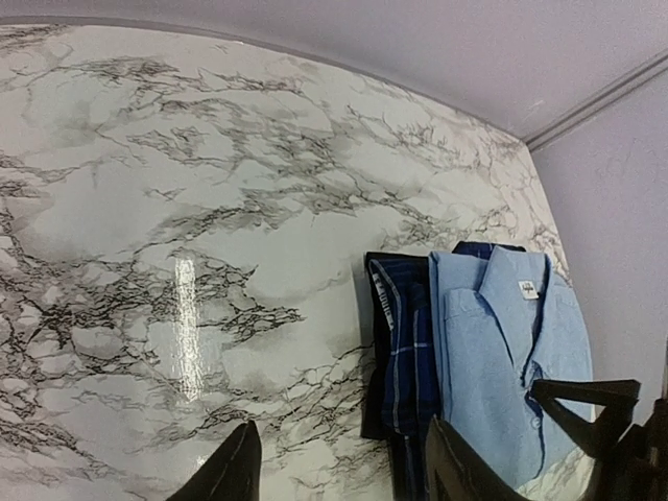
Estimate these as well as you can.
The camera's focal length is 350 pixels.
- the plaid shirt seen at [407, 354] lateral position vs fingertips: Right 5.2 centimetres.
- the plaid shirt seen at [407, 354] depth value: 27.2 centimetres.
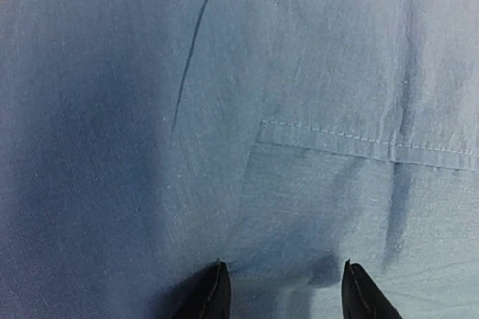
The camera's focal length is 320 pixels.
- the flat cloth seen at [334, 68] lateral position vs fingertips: Right 1.8 centimetres.
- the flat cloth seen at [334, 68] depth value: 11.4 centimetres.
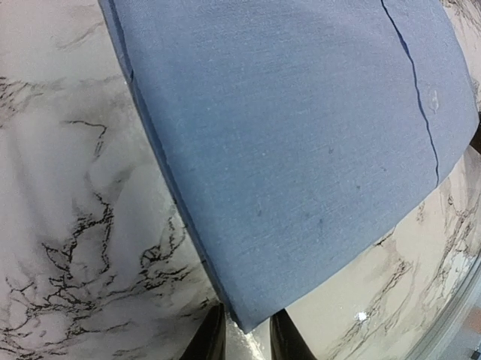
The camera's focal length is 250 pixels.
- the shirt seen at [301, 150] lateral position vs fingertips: Right 2.2 centimetres.
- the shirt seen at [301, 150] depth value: 10.4 centimetres.
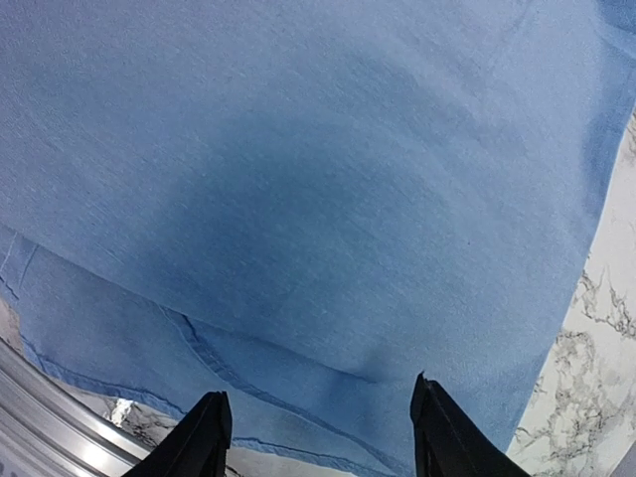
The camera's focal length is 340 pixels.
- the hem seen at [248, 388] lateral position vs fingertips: Left 2.7 centimetres.
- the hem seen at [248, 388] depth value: 13.3 centimetres.
